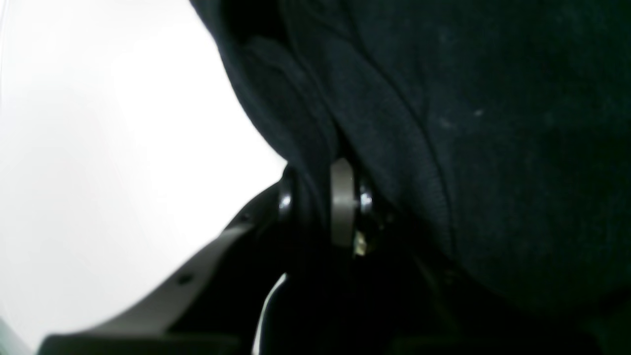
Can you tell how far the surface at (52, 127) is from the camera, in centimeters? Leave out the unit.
17.8
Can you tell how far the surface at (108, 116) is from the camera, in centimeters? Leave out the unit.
15.4
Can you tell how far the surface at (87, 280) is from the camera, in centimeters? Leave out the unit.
21.1
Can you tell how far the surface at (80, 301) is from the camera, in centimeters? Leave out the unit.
22.3
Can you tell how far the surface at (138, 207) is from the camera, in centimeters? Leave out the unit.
16.4
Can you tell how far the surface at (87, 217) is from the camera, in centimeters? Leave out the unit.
18.8
